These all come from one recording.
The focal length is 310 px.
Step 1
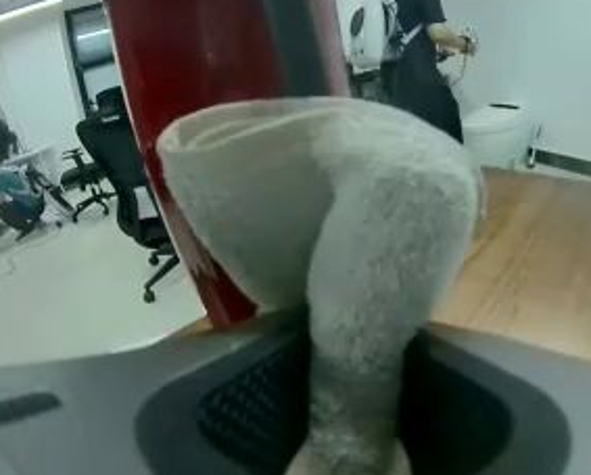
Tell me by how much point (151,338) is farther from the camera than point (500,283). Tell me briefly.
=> Roughly 4.2 feet farther from the camera.
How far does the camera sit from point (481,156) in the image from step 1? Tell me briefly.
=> Somewhere near 6.8 feet.
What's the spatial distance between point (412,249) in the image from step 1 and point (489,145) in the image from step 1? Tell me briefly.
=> Around 8.1 feet, point to point.
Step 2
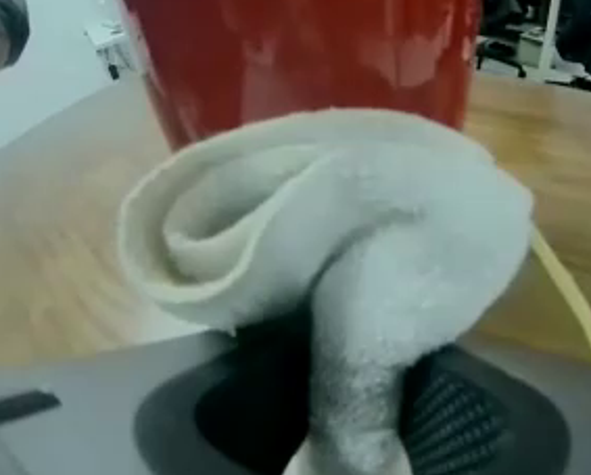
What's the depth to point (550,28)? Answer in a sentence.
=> I'd say 4.1 feet.
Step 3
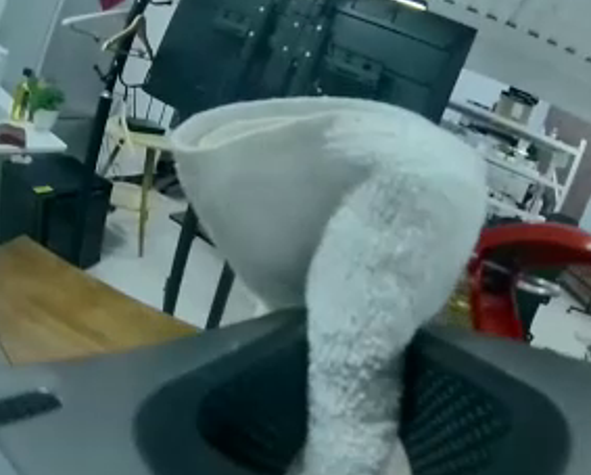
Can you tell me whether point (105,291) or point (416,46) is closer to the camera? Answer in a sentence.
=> I'd say point (105,291).
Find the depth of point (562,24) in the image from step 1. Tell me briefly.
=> Depth: 4.3 feet.
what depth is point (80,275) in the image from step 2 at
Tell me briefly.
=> About 0.8 feet.
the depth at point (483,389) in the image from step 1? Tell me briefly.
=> 0.2 feet.
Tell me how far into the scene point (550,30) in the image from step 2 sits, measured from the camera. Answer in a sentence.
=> Its depth is about 4.1 feet.
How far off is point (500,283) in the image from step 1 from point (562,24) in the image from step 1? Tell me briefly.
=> Straight line: 7.6 feet.
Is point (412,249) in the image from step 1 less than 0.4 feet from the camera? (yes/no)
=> Yes
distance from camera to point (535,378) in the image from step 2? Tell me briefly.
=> Around 0.2 feet.
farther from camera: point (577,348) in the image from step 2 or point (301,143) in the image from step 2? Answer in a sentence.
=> Point (577,348) in the image from step 2, it's more distant.
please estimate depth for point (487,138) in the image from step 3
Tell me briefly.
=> Estimated at 9.6 feet.
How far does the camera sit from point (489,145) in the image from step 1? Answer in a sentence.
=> Point (489,145) in the image from step 1 sits about 6.5 feet away.
